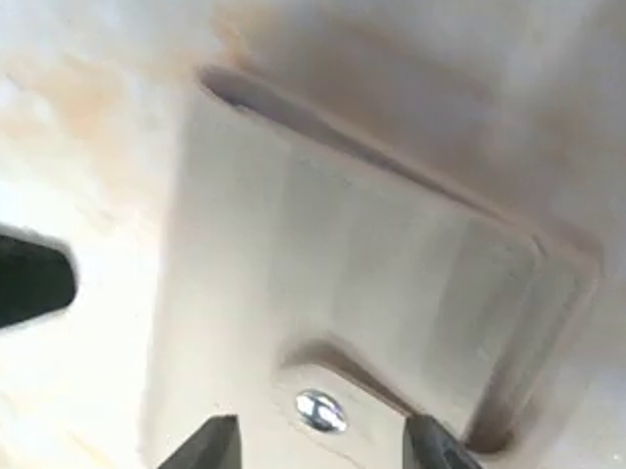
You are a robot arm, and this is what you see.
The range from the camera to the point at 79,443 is 10.1 inches.
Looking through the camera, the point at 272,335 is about 7.2 inches away.
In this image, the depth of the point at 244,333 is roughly 7.5 inches.
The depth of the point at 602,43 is 5.2 inches.
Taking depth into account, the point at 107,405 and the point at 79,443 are 1.0 inches apart.
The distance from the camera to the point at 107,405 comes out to 9.5 inches.
